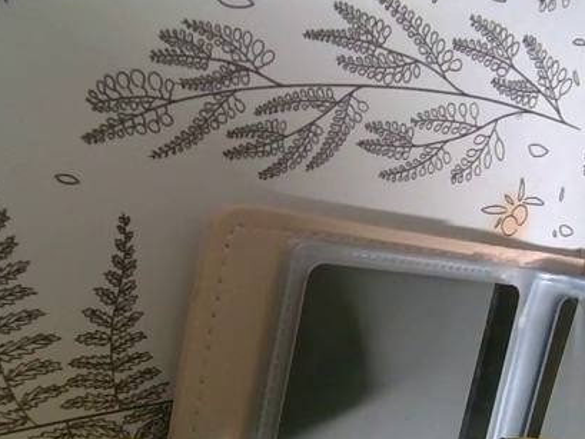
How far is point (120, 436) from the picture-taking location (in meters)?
0.10

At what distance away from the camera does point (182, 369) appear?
0.10 meters

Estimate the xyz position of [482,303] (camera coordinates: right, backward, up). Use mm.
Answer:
(40, -116, -18)

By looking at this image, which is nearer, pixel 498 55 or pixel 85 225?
pixel 85 225

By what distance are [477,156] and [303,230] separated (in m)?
0.04

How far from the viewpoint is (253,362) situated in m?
0.10

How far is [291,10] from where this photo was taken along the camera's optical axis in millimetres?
99

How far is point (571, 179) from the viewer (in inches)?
5.35

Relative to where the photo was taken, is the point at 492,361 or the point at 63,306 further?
the point at 492,361

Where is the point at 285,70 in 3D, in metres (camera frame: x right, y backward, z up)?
(-0.001, -0.100, 0.026)

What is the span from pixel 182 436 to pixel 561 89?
0.371ft

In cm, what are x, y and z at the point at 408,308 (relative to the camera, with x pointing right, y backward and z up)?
(2.3, -10.8, -1.8)

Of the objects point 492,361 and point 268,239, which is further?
point 492,361

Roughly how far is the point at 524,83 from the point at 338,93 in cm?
4.9

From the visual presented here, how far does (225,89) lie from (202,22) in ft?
0.04

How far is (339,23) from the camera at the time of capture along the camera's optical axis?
10.3 centimetres

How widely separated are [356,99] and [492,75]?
0.04 metres

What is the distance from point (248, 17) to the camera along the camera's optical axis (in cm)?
9.6

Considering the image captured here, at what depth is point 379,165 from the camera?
111mm

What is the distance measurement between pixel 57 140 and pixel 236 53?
1.26 inches

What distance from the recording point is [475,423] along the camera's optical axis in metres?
0.12
